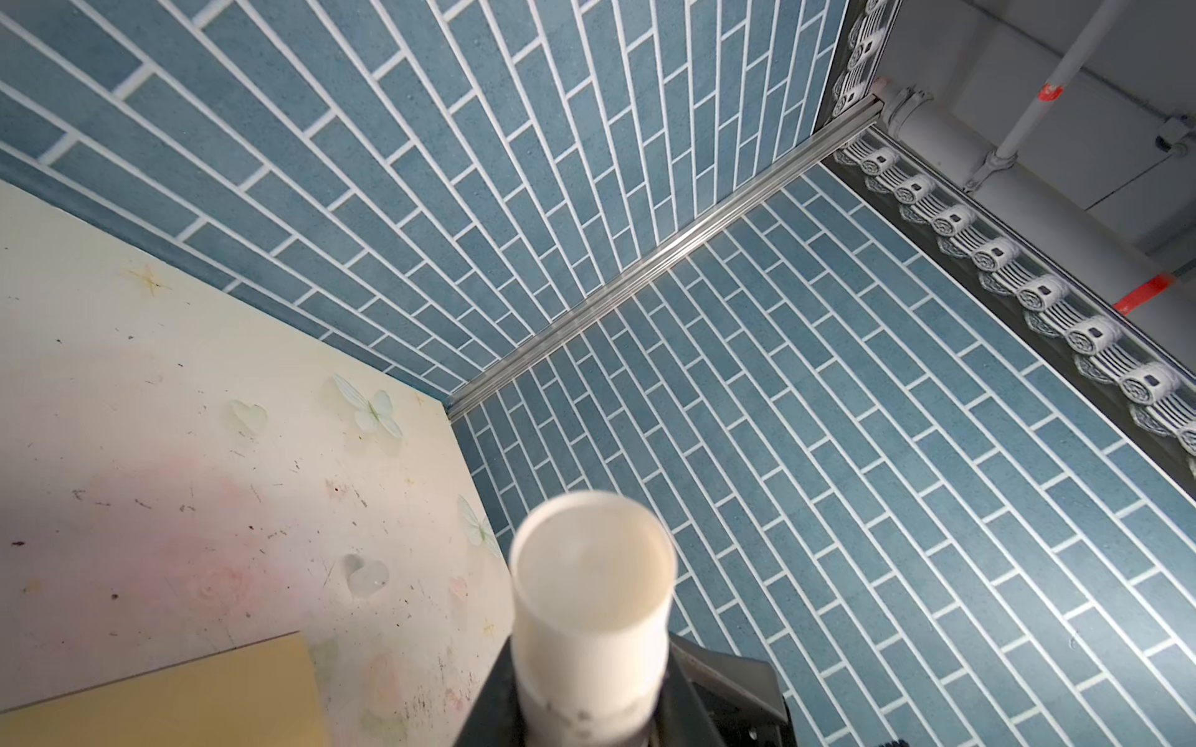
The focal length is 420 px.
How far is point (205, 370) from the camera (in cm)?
37.5
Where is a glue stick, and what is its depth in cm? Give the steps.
Location: (592, 582)
Edges: (514, 618), (668, 618)
Apparent size = 668 − 514 = 154 px
True size ≈ 2.2 cm
Depth = focal length × true size ÷ apparent size = 420 × 2.2 ÷ 154 = 6.0 cm
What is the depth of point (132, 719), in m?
0.22
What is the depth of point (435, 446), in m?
0.68
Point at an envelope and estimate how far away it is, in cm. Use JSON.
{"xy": [194, 699], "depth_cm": 24.5}
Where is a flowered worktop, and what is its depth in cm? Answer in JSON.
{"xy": [162, 421], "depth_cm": 31.8}
